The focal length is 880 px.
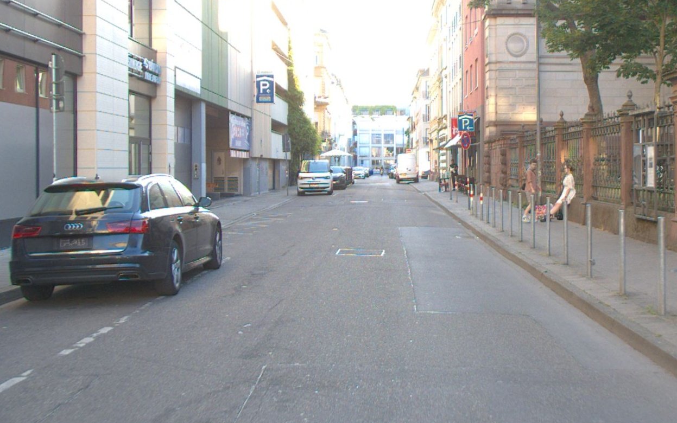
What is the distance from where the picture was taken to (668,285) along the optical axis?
34.3 feet

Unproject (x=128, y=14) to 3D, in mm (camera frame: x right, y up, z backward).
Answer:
(-5486, 4919, -23230)

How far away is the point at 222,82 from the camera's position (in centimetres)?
3788

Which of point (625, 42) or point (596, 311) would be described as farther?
point (625, 42)

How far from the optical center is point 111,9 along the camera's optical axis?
21915mm

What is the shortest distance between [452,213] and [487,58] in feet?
40.4

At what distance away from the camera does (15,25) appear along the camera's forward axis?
56.2 ft

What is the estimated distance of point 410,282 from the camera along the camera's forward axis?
1203cm

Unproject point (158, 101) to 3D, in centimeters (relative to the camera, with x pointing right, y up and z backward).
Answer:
(-557, 328, -2757)

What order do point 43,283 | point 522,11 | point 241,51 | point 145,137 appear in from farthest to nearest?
point 241,51
point 522,11
point 145,137
point 43,283

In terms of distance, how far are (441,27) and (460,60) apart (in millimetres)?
18000

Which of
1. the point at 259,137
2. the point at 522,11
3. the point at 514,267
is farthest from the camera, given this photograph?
the point at 259,137

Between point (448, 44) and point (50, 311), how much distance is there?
56290 millimetres

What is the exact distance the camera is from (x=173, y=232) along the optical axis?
10.6m

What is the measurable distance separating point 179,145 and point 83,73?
38.4ft

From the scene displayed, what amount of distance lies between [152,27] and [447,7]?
40277 millimetres

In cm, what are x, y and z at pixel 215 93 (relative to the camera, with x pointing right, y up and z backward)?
(-506, 468, -3665)

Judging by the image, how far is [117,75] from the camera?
2242cm

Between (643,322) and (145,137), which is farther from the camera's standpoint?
(145,137)

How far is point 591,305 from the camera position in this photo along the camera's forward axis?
978 cm

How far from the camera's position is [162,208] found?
11201 millimetres

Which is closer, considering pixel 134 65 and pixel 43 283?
pixel 43 283

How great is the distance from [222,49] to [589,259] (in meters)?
27.1
